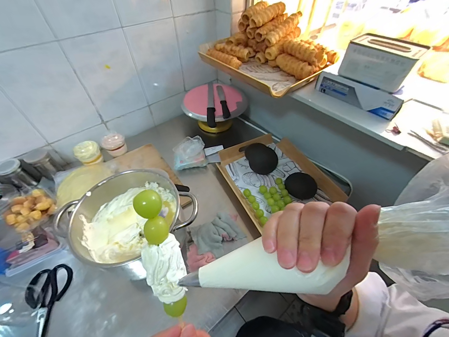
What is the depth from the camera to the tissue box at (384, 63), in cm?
52.4
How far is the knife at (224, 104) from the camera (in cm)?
89.2
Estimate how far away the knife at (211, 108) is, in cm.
86.9
